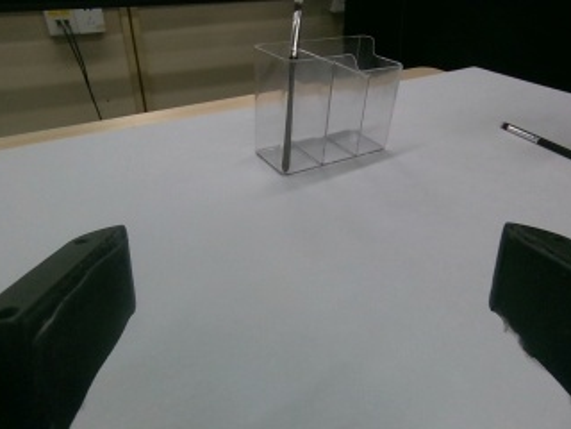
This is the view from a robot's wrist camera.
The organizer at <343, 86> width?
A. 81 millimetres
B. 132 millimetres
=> B
